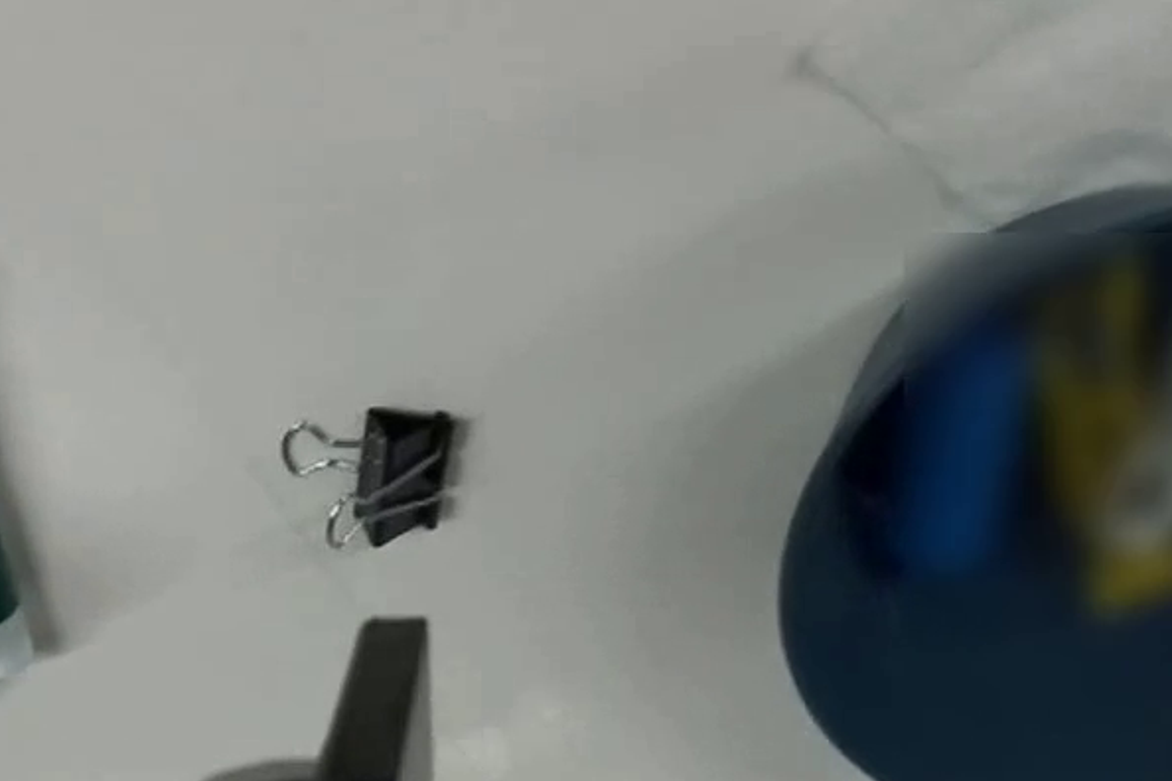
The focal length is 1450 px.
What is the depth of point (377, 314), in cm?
33.8
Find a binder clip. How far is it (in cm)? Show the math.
Location: (391, 458)
Edges: (365, 415), (377, 545)
Size in pixels = √((377 − 365)² + (545 − 415)²) = 131 px
Actual size ≈ 3.3 cm
Distance from the camera = focal length × actual size / size in pixels = 1450 × 3.3 / 131 = 36.5 cm
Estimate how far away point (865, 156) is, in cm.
32.1
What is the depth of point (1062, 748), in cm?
36.2
